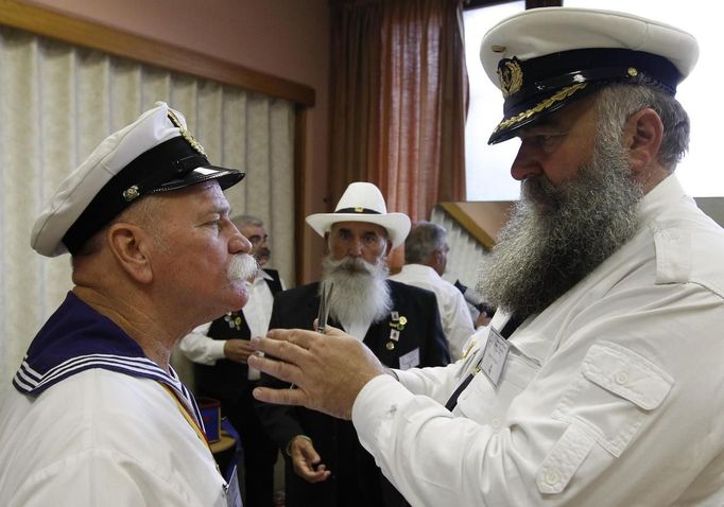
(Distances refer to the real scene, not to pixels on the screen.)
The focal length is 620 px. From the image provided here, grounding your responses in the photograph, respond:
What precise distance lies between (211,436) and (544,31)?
2.19 metres

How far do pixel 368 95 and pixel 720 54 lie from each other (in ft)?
6.95

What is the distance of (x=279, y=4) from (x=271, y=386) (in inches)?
110

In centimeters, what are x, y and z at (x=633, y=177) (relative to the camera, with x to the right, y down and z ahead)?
(49, -14, 111)

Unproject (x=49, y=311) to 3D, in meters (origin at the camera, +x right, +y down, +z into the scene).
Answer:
(-1.47, 0.27, 2.89)

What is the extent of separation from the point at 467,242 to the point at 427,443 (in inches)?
119

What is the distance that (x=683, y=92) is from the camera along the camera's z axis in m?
3.38

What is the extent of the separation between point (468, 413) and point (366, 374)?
23cm

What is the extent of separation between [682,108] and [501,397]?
0.62m

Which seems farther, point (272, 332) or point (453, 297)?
point (453, 297)

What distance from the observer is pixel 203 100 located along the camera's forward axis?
11.8 feet

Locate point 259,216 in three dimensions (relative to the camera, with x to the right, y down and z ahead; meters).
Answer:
(-0.66, -0.24, 3.97)

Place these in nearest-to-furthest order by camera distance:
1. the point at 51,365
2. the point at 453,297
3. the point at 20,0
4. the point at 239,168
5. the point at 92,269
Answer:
the point at 51,365 < the point at 92,269 < the point at 20,0 < the point at 453,297 < the point at 239,168

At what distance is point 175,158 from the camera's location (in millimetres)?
1134

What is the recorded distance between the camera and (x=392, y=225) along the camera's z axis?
9.04 feet

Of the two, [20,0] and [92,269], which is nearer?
[92,269]

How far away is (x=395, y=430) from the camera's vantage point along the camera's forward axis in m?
1.03

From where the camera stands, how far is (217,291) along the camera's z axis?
1187mm

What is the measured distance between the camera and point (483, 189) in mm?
4102

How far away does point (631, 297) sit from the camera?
0.93m

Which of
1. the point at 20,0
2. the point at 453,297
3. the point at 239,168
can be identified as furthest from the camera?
the point at 239,168

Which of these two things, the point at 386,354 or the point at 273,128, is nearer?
the point at 386,354

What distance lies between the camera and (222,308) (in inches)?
48.1
